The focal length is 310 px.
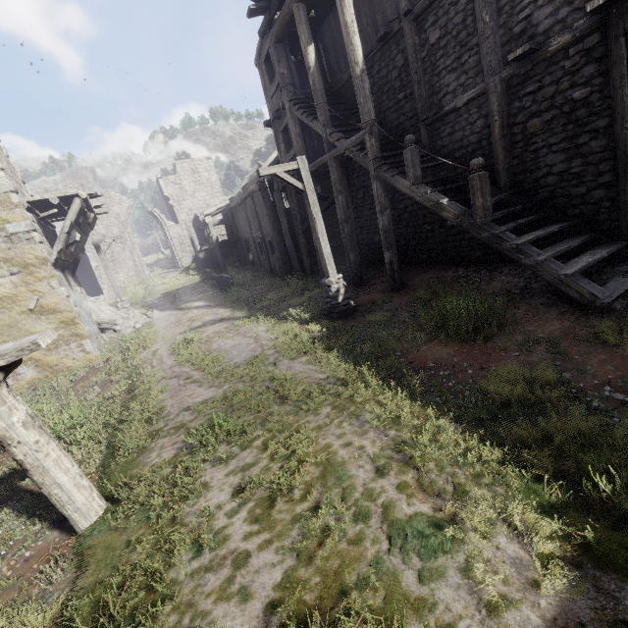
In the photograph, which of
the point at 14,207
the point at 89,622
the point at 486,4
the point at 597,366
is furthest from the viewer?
the point at 14,207

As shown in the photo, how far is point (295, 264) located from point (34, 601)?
14.6m

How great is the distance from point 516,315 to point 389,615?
6119mm

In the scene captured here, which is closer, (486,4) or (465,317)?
(465,317)

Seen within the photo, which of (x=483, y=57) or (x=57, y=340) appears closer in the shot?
(x=483, y=57)

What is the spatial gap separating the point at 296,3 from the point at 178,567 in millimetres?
14791

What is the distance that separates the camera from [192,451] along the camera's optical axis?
511 cm

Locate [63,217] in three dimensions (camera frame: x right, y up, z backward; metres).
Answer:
(-12.05, 4.64, -15.09)

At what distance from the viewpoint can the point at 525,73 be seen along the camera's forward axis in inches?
290

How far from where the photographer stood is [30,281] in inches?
439

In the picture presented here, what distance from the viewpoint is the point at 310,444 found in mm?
4551

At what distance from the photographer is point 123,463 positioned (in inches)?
216

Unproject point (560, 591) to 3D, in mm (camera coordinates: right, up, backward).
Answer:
(1774, -1993, -2258)

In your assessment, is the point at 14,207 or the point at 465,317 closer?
the point at 465,317

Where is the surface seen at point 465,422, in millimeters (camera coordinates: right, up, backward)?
(2010, -1438, -4164)

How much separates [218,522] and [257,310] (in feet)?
33.3

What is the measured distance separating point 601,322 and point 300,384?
5.20 meters

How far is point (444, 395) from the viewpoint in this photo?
486 cm

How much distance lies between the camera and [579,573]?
2.32 m

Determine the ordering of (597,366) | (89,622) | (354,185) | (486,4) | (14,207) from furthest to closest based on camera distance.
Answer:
(354,185) → (14,207) → (486,4) → (597,366) → (89,622)

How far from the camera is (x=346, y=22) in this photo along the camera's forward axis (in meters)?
8.82

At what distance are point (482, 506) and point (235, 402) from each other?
4539 mm

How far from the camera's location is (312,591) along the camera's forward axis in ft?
8.98
